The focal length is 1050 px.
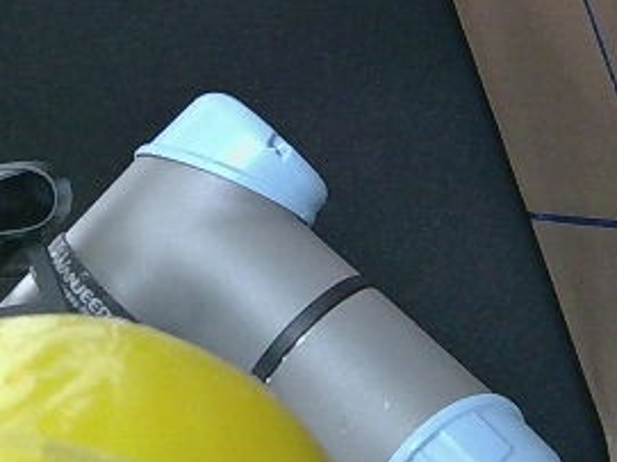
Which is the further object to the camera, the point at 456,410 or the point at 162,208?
the point at 162,208

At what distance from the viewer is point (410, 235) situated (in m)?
1.416

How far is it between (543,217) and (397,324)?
947 millimetres

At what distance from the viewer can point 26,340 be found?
154 mm

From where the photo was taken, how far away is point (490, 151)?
1414mm

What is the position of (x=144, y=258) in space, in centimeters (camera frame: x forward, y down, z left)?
(44.5, 1.2, 7.0)

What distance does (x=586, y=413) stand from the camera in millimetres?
1438

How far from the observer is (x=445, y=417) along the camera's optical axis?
0.415 m

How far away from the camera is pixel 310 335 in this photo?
42.8 cm

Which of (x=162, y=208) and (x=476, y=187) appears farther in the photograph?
(x=476, y=187)

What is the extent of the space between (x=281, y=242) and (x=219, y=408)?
0.993 feet

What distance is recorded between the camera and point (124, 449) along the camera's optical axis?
135 mm

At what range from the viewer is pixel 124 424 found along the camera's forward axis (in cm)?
13.8

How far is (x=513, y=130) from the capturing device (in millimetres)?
1340

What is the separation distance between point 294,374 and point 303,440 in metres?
0.256

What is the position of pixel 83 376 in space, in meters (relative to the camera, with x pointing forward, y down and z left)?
(0.144, 0.020, 0.031)

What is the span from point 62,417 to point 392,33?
130.3 cm

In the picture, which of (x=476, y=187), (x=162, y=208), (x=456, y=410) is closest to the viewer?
(x=456, y=410)

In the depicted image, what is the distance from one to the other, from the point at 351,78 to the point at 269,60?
0.112m

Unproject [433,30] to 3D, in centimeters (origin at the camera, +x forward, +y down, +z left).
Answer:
(140.2, -26.8, -16.7)

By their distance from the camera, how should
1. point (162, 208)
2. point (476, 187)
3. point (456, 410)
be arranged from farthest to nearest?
point (476, 187) → point (162, 208) → point (456, 410)
